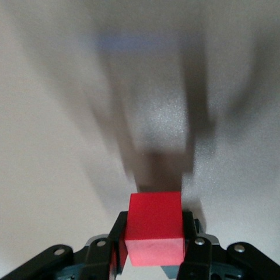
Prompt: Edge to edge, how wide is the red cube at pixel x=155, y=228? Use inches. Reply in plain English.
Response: The width of the red cube at pixel x=155, y=228 is 1.4 in.

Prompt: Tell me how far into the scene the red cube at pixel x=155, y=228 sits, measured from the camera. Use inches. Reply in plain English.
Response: Relative to the camera, the red cube at pixel x=155, y=228 sits at a depth of 5.3 in.

